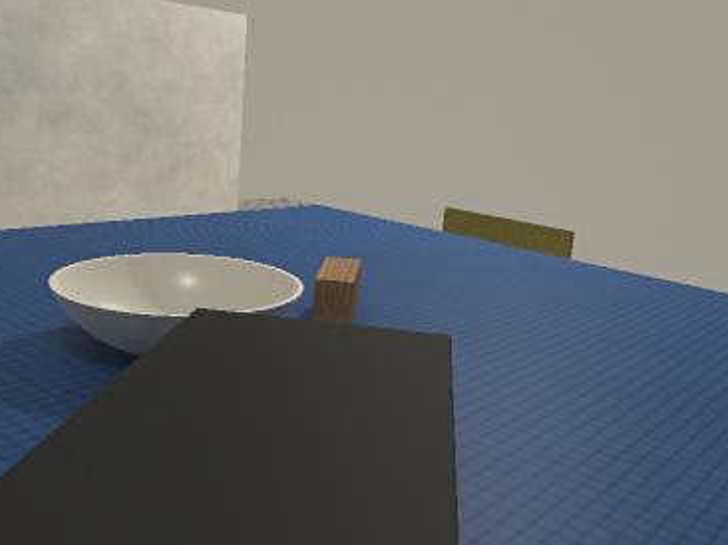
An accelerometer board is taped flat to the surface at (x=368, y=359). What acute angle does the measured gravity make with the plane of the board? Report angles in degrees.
90 degrees

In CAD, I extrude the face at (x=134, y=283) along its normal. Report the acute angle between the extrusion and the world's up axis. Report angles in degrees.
51 degrees

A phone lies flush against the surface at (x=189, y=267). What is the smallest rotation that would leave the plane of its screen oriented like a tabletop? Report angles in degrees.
60 degrees

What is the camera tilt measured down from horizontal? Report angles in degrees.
13 degrees

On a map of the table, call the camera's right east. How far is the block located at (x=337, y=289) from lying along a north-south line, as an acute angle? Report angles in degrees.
3 degrees

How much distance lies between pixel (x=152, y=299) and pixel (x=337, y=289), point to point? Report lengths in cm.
11.5 centimeters

